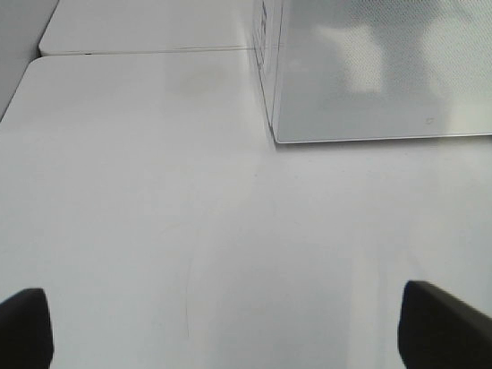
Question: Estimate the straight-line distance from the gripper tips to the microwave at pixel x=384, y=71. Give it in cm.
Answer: 41.0

